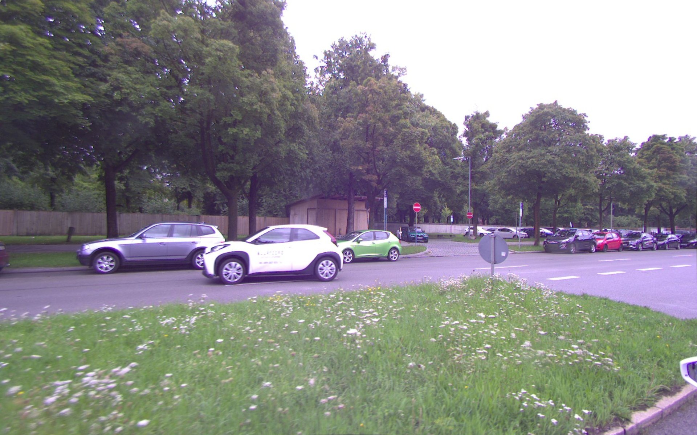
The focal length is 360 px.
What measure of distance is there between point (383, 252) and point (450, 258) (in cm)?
313

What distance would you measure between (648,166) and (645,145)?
2.15 metres

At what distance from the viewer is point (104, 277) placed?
9.51m

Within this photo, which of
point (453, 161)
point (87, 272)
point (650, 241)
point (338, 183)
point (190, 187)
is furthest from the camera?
point (190, 187)

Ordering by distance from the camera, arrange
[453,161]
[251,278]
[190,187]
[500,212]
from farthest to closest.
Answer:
[500,212]
[190,187]
[453,161]
[251,278]

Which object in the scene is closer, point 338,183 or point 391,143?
point 391,143

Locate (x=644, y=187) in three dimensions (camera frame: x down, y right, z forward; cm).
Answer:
(-271, 2506, 3055)

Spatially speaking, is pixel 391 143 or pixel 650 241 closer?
pixel 391 143

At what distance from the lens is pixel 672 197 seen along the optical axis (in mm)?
36337

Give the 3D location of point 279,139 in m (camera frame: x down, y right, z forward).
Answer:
(-3.66, -3.35, 16.76)

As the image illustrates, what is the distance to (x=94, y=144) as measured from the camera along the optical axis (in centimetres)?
1935

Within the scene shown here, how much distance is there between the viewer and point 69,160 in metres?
20.9

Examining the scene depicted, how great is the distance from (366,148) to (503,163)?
14.5 metres

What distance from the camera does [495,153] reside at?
1118 inches

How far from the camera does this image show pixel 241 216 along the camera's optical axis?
34.5 metres

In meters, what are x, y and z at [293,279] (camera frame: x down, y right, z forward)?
(1.50, -1.52, 9.42)

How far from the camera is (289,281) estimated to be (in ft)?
30.4

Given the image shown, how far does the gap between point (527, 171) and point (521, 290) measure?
24.6 m

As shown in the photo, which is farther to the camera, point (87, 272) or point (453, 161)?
point (453, 161)

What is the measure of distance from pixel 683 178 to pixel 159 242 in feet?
162

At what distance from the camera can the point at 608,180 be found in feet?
98.3

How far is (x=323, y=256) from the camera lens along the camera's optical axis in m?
9.59

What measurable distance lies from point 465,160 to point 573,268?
28952 mm
